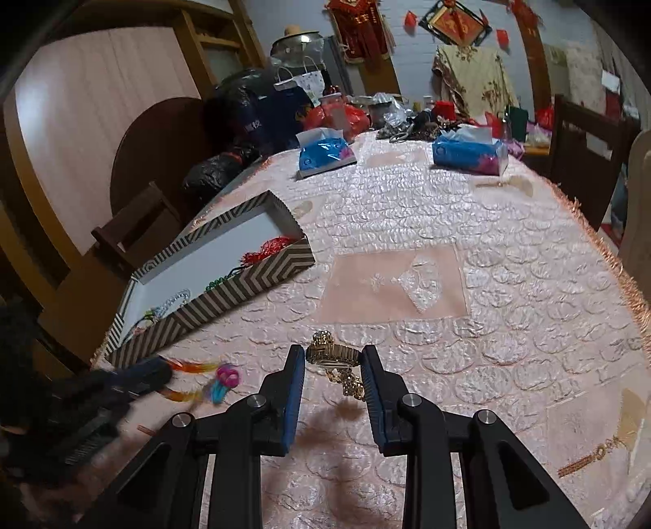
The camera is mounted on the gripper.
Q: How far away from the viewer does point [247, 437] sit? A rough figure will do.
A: ~61 millimetres
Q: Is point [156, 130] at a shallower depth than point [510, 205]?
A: No
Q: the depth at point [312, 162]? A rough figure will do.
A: ~522 millimetres
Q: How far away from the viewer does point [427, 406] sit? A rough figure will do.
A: ~73 millimetres
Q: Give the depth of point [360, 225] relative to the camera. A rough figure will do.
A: ~321 millimetres
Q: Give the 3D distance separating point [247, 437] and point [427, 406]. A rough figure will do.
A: ~58 millimetres
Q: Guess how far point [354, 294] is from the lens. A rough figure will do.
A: ~237 millimetres
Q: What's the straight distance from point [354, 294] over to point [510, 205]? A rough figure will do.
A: ~254 millimetres
